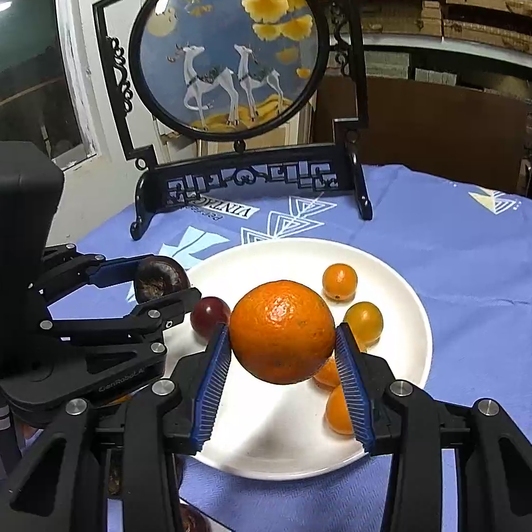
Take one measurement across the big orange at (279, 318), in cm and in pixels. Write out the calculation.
Real size ≈ 4.1 cm
Edges: (274, 281), (290, 383)
Size in pixels = sqrt((290 - 274)^2 + (383 - 281)^2) = 103 px
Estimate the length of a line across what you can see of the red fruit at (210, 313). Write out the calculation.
Real size ≈ 3.9 cm
Edges: (193, 329), (224, 301)
Size in pixels = sqrt((224 - 193)^2 + (329 - 301)^2) = 42 px
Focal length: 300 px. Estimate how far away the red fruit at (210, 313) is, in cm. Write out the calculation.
Depth = focal length * real size / size in pixels = 300 * 3.9 / 42 = 27.9 cm
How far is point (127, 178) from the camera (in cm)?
128.4
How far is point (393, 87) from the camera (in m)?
0.931
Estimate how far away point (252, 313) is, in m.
0.111
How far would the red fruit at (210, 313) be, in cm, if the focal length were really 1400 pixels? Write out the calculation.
Depth = focal length * real size / size in pixels = 1400 * 3.9 / 42 = 130.0 cm
